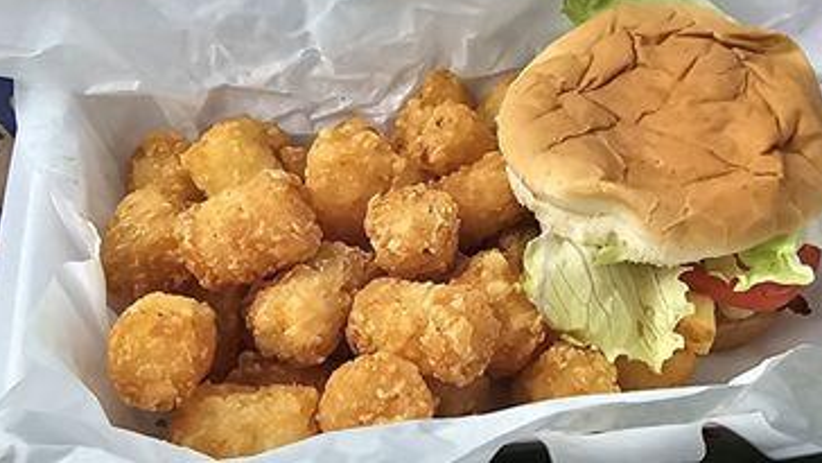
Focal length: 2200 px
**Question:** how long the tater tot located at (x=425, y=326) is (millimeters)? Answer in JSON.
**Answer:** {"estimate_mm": 44}

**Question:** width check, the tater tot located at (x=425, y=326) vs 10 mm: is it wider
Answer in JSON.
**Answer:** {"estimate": true}

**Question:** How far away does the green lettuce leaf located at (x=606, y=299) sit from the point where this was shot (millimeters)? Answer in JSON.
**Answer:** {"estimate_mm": 679}

